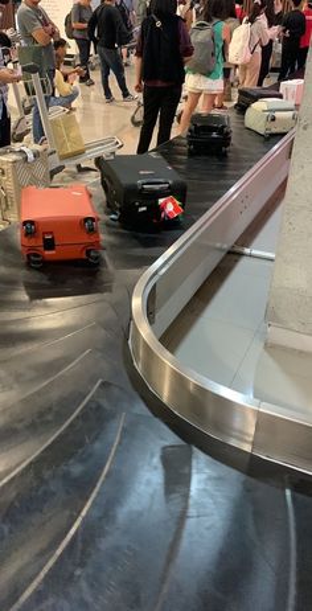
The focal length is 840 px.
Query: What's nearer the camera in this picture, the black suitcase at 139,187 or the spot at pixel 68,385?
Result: the spot at pixel 68,385
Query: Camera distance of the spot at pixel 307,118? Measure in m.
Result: about 4.018 m
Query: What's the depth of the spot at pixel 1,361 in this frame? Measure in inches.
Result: about 160.1 in
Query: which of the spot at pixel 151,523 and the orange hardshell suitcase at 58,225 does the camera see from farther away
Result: the orange hardshell suitcase at 58,225
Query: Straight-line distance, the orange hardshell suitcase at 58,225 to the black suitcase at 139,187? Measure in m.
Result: about 0.642 m
